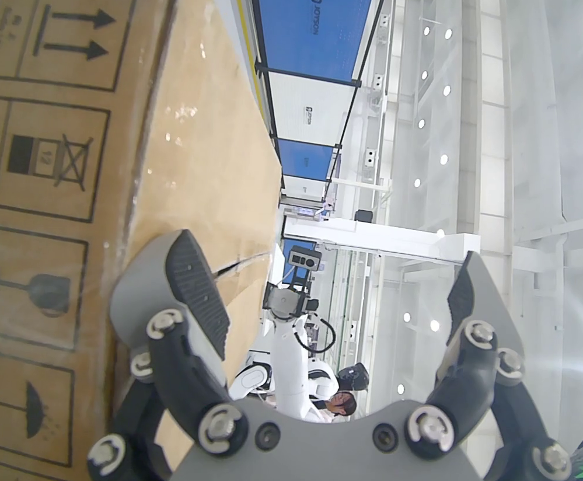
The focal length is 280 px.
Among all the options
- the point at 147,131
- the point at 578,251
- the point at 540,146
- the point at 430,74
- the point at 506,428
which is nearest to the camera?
the point at 506,428

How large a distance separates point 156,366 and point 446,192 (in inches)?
254.23

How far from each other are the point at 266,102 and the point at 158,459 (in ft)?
12.565

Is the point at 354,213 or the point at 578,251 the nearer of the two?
the point at 578,251

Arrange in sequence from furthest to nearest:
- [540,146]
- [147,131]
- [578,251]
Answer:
[540,146] > [578,251] > [147,131]

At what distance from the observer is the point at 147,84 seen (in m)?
0.087

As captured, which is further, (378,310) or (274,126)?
(378,310)

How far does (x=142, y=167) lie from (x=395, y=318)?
22.971 feet

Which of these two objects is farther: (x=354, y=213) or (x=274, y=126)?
(x=354, y=213)

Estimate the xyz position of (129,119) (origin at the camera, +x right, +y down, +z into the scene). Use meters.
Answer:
(-0.047, -0.035, 0.085)

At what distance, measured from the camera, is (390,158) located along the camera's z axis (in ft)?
21.580

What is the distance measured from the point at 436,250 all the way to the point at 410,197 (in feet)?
5.585

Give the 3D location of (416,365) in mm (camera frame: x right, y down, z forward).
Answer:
(2665, 2679, 5644)

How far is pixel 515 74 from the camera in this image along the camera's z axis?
14.482ft

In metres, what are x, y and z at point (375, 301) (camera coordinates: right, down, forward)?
(2.052, 1.496, 6.640)

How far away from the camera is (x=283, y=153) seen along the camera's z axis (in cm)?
436.3

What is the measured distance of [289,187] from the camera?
18.642ft

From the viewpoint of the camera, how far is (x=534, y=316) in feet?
13.002

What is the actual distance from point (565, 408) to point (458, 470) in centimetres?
563.1

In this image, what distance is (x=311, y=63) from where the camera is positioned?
2.769 metres

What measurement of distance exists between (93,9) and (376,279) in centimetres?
716.9

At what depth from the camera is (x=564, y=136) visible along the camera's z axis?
3544mm

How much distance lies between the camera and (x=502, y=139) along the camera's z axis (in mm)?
4602
